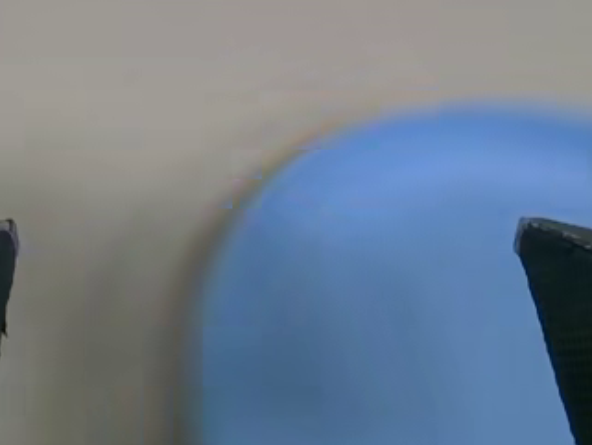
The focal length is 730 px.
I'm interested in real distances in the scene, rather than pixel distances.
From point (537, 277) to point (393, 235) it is 0.119 metres.
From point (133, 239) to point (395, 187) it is 0.084 metres.
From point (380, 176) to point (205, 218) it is 0.058 metres.
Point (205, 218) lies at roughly 0.218 metres from the camera.
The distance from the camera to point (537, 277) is 0.105 metres.
